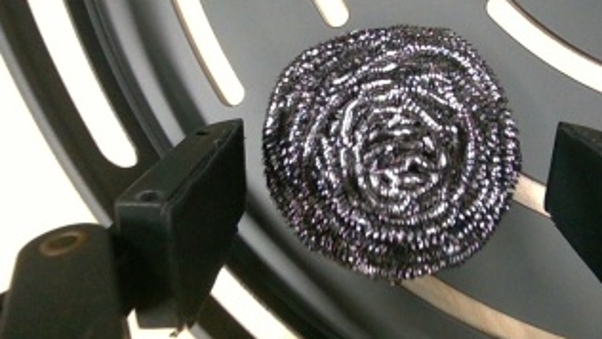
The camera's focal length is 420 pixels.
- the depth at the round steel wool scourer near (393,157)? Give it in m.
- Its depth is about 0.088m.
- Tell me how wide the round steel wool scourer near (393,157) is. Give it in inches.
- Something like 2.3in.
